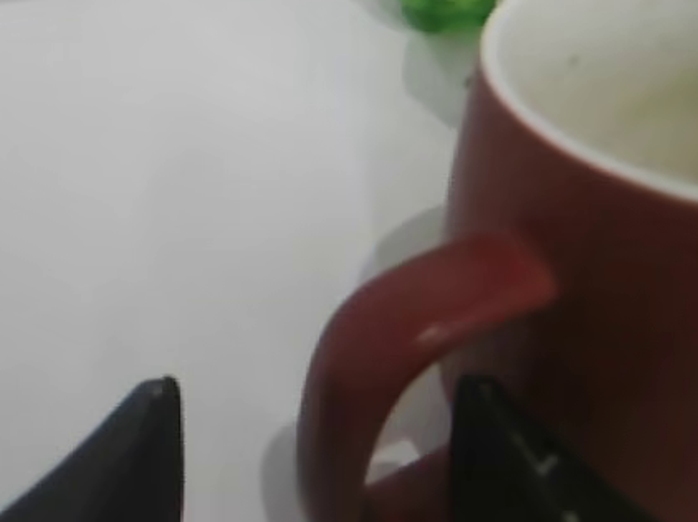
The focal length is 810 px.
Report fingertip-to-cup at (626, 270) range.
Answer: ~5.3 cm
Specify the displacement of the fingertips to the handle, resolved along the gripper's left-right, up-down and forward-back axes.
Answer: right by 1.8 cm, up by 3.2 cm, back by 0.8 cm
